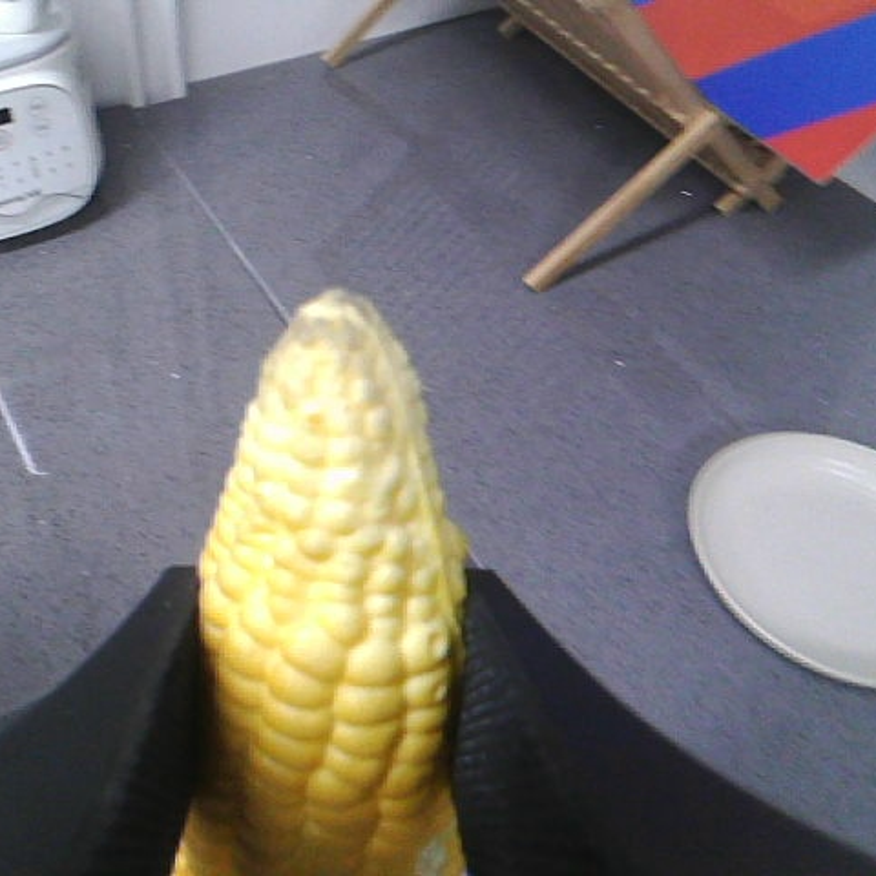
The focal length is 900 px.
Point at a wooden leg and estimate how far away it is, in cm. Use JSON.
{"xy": [701, 128], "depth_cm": 72.6}
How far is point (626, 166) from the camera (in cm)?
91.7
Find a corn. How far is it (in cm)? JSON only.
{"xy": [331, 561], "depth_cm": 10.0}
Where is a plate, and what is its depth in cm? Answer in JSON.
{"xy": [802, 521], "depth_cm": 62.8}
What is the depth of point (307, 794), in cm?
10.2
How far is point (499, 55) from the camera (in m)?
1.076
